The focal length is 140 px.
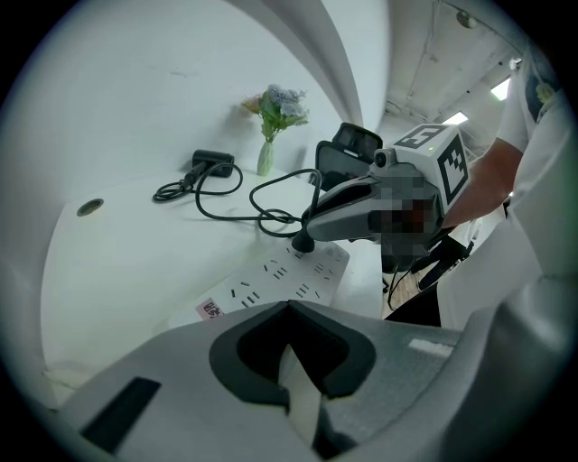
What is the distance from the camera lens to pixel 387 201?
0.349ft

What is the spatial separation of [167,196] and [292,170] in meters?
0.894

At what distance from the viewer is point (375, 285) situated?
215mm

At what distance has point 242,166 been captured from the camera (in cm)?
55.8

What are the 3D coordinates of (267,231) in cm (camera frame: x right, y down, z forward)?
(-3.8, 0.2, 24.0)

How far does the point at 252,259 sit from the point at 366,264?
0.225m

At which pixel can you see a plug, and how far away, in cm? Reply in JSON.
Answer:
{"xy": [302, 242], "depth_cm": 15.8}

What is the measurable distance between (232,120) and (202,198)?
36.9 centimetres

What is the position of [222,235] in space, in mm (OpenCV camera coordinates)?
(-107, 8, 206)

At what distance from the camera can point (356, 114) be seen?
122.9cm

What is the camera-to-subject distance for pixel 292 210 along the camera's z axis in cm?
34.6

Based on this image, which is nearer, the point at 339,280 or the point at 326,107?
the point at 339,280

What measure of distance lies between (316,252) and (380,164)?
0.142 meters

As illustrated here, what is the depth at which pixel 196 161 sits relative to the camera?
1.088 ft

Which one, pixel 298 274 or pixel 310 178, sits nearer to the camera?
pixel 298 274

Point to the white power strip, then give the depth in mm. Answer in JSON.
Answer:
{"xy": [271, 284], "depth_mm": 137}

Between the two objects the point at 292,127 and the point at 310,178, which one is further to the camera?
the point at 310,178

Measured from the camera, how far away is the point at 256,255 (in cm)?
19.4

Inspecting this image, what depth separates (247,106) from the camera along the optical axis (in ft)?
1.154
